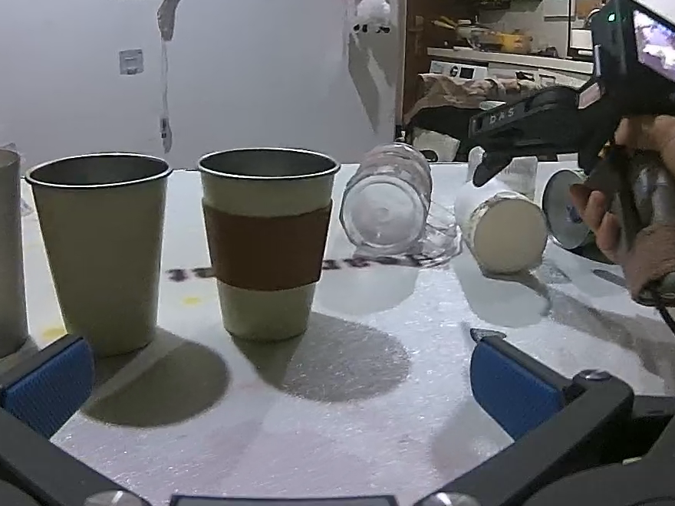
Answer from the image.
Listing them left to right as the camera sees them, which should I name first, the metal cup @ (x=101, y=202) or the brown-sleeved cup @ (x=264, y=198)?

the metal cup

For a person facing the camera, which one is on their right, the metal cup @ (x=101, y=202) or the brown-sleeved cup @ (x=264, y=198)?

the metal cup

